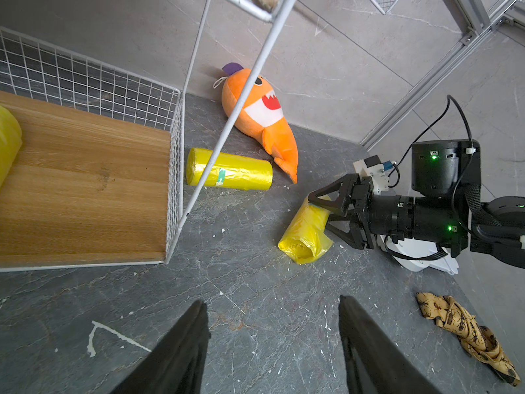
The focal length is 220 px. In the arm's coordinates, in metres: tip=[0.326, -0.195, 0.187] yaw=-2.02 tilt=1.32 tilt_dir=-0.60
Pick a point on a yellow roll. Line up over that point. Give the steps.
Yellow roll: at (304, 235)
Going straight down, the gripper lands at: (180, 377)
Gap right in the image ≈ 0.117 m
Gap up in the image ≈ 0.151 m
Image right, in the arm's axes = (cos(yaw), sin(yaw)) = (cos(-2.02), sin(-2.02)) = (-0.434, -0.901)
Image up, in the arm's axes = (-sin(yaw), cos(yaw)) = (0.901, -0.434)
Move = gap right × image right + gap up × image up = 0.117 × (-0.434, -0.901) + 0.151 × (0.901, -0.434) = (0.085, -0.171) m
Goal = tip + move = (0.326, -0.195) + (0.085, -0.171) = (0.411, -0.366) m
Length of the move = √(0.085² + (-0.171)²) = 0.191 m
Lined up before the move (within 0.02 m)? 0.191 ≥ 0.02, so no
